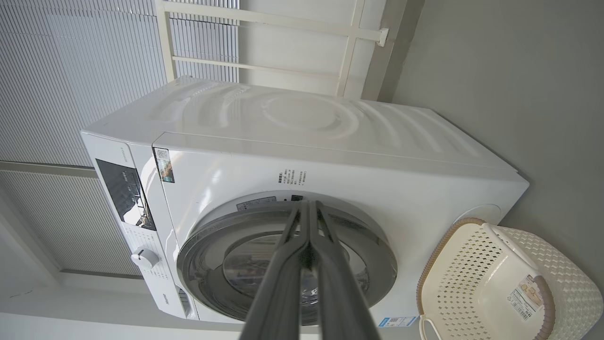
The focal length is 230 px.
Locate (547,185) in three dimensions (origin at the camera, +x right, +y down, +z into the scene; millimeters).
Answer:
(458, 30, 413)

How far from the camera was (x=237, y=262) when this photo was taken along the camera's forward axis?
53.4 cm

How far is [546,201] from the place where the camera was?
41.2cm

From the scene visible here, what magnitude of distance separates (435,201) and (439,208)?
2.1cm

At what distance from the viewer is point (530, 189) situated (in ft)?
1.46

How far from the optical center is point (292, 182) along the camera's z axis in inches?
16.39

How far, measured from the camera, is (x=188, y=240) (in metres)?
0.43

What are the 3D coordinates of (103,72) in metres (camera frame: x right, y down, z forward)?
(-0.995, -0.489, 1.119)

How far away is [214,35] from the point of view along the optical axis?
1.03m

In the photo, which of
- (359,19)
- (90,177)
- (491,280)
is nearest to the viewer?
(491,280)

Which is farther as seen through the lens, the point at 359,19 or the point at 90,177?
the point at 90,177

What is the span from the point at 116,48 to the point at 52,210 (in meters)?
1.35

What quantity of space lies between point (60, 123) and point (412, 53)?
1852mm

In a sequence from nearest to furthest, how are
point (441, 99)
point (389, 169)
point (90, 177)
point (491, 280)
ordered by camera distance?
point (389, 169)
point (491, 280)
point (441, 99)
point (90, 177)

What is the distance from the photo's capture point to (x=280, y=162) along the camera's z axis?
396 millimetres

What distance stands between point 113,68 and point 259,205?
1.24 m

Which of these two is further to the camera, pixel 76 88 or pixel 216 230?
pixel 76 88

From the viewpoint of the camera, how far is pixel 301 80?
117.3cm

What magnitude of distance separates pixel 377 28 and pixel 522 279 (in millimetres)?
1118

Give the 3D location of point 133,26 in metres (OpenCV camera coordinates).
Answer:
(-0.772, -0.657, 1.023)

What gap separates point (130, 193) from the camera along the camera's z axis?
449mm

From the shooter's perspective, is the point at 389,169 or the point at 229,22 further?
the point at 229,22

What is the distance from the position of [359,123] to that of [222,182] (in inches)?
14.01
